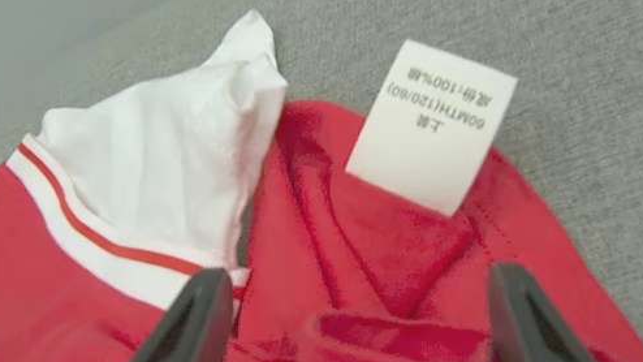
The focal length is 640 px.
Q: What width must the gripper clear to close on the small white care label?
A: Edge to edge, the small white care label spans 1.0 inches.
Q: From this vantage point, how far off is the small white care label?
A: The small white care label is at a depth of 5.3 inches.
